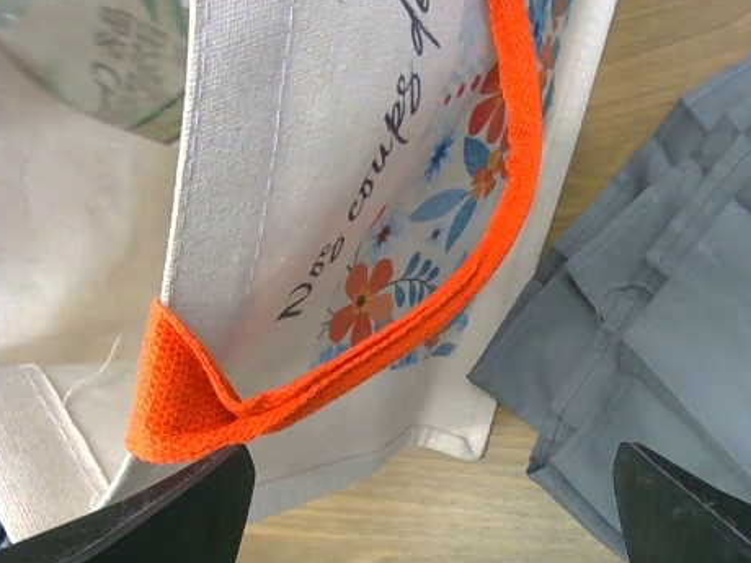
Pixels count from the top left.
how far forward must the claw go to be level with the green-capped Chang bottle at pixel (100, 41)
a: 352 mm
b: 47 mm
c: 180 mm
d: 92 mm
c
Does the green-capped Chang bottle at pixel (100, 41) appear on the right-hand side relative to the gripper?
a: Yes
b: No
b
